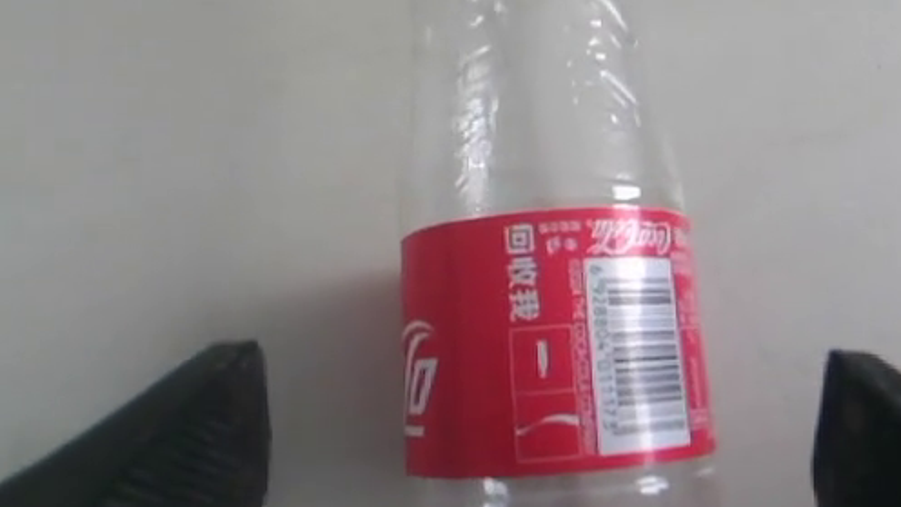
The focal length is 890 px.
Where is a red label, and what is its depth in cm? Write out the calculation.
Pixel: (554, 337)
Opposite edges: (406, 352), (700, 331)
Size in pixels = sqrt((700 - 406)^2 + (352 - 331)^2) = 295 px
True size ≈ 5.7 cm
Distance = focal length * true size / size in pixels = 890 * 5.7 / 295 = 17.2 cm
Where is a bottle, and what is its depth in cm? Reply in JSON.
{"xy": [558, 427], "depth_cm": 15.6}
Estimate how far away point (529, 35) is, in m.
0.202
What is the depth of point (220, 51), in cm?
22.4
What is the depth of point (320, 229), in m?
0.219
